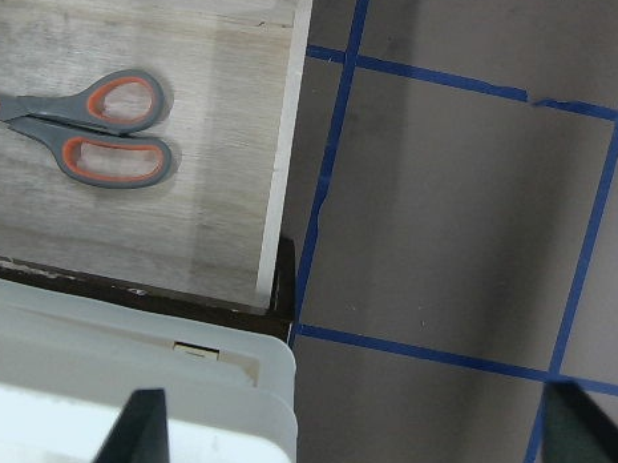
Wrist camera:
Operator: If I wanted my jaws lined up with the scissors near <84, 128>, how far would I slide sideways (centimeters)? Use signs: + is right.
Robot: -15.9
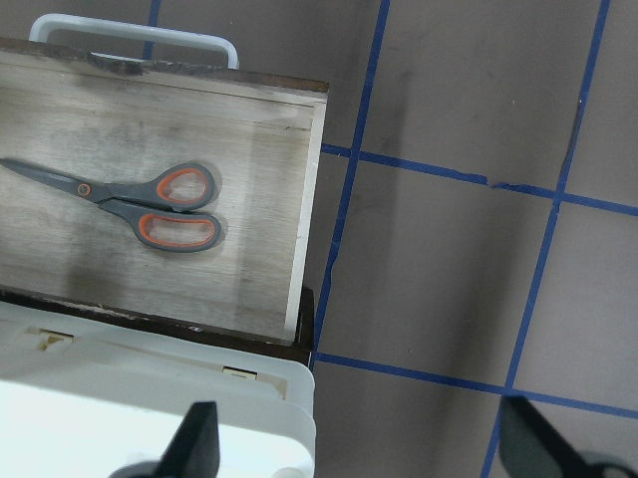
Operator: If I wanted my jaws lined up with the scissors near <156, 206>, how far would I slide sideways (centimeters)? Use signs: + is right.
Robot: -15.9
